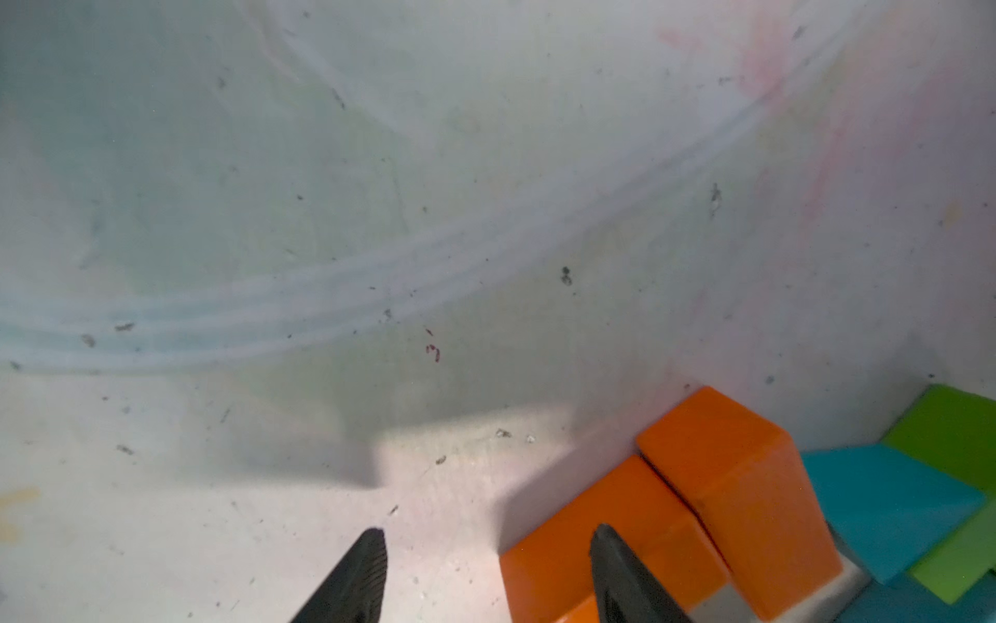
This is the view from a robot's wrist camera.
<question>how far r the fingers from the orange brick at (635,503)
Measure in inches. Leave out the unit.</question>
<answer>1.8</answer>
